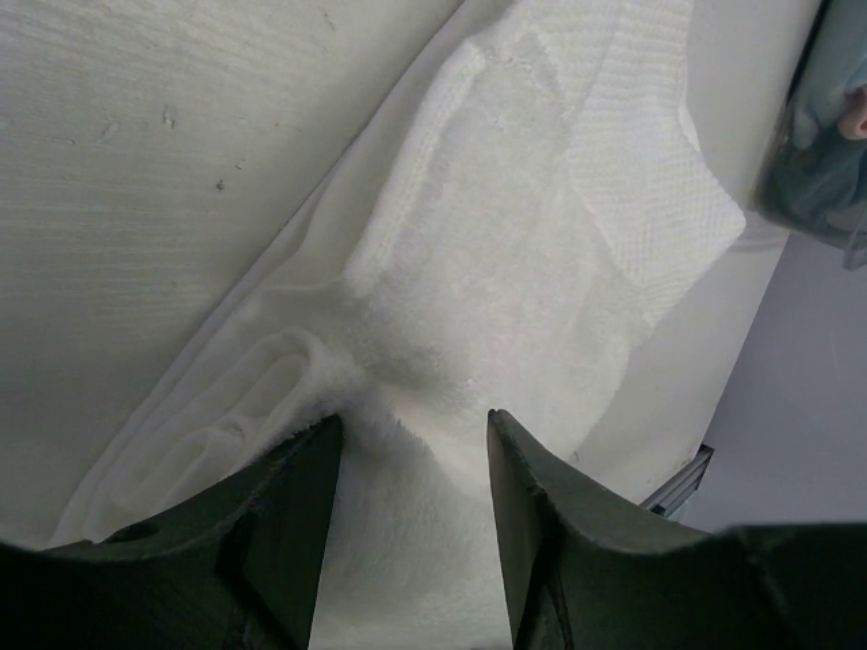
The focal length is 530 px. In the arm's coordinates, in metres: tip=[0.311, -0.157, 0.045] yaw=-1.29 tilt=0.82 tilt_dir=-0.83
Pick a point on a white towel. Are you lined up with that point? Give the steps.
White towel: pixel (515, 244)
Going straight down, the gripper lands at: (386, 397)
Error right in the picture ≈ 0.071 m
Error up in the picture ≈ 0.026 m
Picture right, in the arm's axes = (cos(yaw), sin(yaw)) = (cos(-1.29), sin(-1.29)) = (0.277, -0.961)
Picture up, in the arm's axes = (-sin(yaw), cos(yaw)) = (0.961, 0.277)
Move = error right × picture right + error up × picture up = 0.071 × (0.277, -0.961) + 0.026 × (0.961, 0.277) = (0.045, -0.061) m
New position = tip + move = (0.311, -0.157) + (0.045, -0.061) = (0.356, -0.218) m
Distance to move = √(0.045² + (-0.061)²) = 0.076 m
Lined up (within 0.02 m)? 0.076 ≥ 0.02, so no
